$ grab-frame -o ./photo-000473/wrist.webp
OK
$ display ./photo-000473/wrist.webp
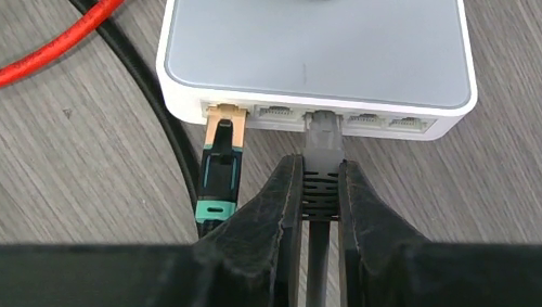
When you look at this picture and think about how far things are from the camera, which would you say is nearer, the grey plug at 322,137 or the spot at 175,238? The grey plug at 322,137.
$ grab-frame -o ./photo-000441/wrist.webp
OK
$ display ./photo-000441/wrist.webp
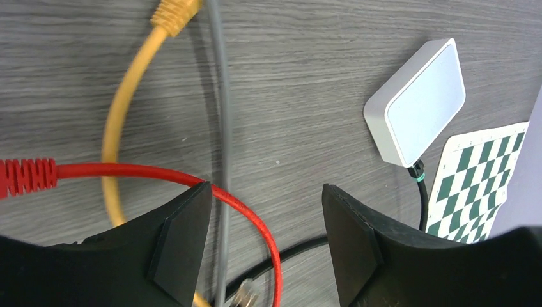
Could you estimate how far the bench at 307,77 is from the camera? 188 mm.
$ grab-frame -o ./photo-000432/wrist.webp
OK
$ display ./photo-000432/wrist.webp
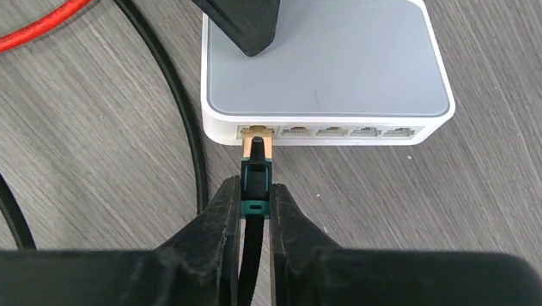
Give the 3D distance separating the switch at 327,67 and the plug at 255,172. 51 mm.
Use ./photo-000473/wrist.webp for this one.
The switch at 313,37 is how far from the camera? 146 mm.
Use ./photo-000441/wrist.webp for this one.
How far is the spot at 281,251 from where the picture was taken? 229 mm.
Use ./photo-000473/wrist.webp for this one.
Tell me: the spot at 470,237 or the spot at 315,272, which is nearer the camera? The spot at 315,272.
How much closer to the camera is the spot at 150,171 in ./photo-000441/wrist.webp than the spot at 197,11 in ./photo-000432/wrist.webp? 45 mm.
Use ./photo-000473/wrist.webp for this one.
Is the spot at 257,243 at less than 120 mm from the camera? Yep.
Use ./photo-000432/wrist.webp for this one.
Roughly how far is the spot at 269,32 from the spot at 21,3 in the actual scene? 120 mm.
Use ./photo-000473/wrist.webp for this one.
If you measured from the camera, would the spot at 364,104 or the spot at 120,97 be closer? The spot at 364,104.
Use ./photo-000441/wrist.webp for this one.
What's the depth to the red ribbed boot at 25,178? 102 mm.
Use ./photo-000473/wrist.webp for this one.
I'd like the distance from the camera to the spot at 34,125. 192 mm.
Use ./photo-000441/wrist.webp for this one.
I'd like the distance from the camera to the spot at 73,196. 131 mm.
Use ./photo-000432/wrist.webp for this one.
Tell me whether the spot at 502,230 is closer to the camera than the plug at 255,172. Nope.
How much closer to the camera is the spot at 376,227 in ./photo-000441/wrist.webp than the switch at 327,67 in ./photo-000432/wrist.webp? 64 mm.
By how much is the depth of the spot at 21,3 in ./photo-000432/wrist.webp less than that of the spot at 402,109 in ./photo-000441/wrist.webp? 54 mm.
